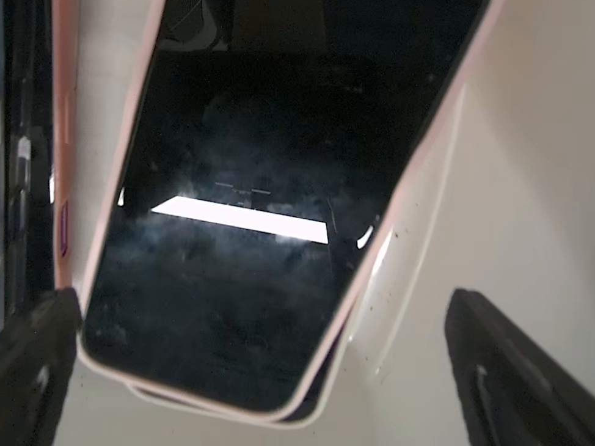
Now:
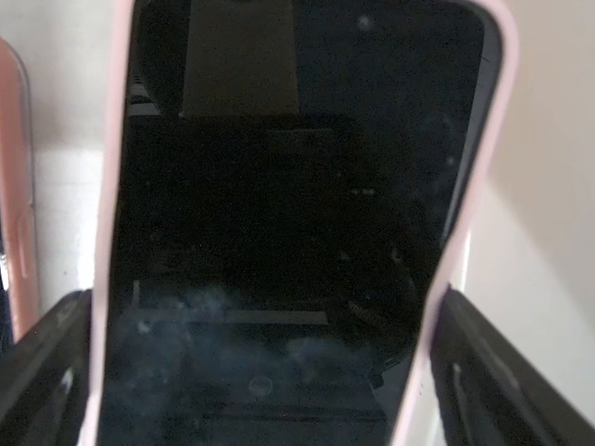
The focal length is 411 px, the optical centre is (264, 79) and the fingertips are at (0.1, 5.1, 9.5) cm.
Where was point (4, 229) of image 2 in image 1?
[55, 98]
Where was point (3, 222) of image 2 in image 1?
[54, 92]
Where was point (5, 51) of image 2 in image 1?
out of view
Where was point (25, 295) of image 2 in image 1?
[66, 158]
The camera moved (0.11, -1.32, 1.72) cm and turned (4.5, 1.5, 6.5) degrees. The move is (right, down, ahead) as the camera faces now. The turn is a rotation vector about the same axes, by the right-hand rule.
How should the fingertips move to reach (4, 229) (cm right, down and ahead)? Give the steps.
Same point in image 1: (55, 98)
Lens distortion: small, but non-square pixels can throw off triangulation
Estimated depth ≈ 10.5 cm
Right of the camera ≈ -6.6 cm
Down from the camera ≈ 3.6 cm
Offset = (right, down, depth) − fingertips = (-6.6, 3.6, 10.5) − (0.1, 5.1, 9.5) = (-6.7, -1.5, 1.0) cm
If I closed now, would that point be between the fingertips? no
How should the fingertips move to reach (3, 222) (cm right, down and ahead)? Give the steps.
Same point in image 1: (54, 92)
Lens distortion: small, but non-square pixels can throw off triangulation
Estimated depth ≈ 10.5 cm
Right of the camera ≈ -6.7 cm
Down from the camera ≈ 3.4 cm
Offset = (right, down, depth) − fingertips = (-6.7, 3.4, 10.5) − (0.1, 5.1, 9.5) = (-6.8, -1.7, 1.0) cm
If I closed now, would that point be between the fingertips? no
